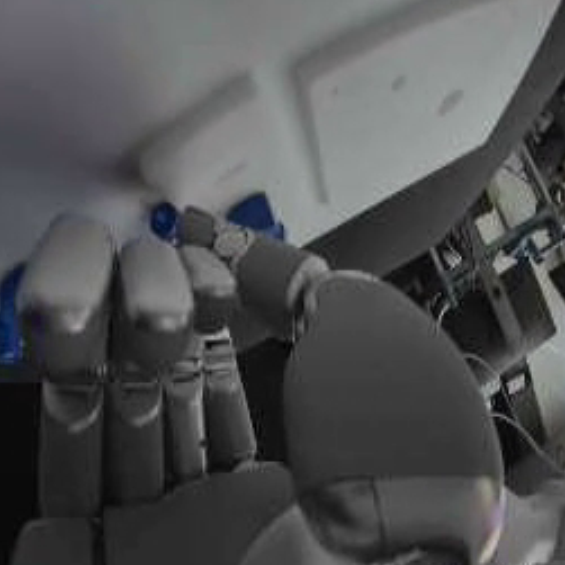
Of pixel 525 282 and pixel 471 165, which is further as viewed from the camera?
pixel 525 282

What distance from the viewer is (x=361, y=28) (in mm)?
97

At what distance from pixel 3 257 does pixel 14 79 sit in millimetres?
80

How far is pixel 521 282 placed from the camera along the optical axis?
1020 millimetres

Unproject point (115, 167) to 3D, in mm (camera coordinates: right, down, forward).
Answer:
(-64, -36, 103)

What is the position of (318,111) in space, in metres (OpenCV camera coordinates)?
(0.015, -0.057, 0.119)

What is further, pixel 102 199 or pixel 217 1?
pixel 102 199

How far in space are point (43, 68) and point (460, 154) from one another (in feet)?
0.921

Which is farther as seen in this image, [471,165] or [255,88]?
[471,165]

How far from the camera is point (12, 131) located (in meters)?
0.066

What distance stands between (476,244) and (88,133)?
131.7cm

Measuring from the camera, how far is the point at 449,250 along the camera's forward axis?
151.9cm

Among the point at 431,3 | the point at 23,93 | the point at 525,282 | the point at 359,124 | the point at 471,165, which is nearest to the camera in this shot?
the point at 23,93

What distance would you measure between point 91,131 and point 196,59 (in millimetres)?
41

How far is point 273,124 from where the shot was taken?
11.7 cm

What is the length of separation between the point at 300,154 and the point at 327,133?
0.057 ft

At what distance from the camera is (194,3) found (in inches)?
2.72

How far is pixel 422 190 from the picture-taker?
0.940 feet

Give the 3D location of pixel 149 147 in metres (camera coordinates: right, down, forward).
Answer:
(-0.049, -0.041, 0.102)

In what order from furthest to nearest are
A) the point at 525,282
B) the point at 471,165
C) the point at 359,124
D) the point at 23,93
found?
the point at 525,282 > the point at 471,165 > the point at 359,124 > the point at 23,93

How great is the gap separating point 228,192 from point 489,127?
0.220 m

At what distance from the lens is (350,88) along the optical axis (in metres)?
0.114

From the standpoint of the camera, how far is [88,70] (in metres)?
0.069
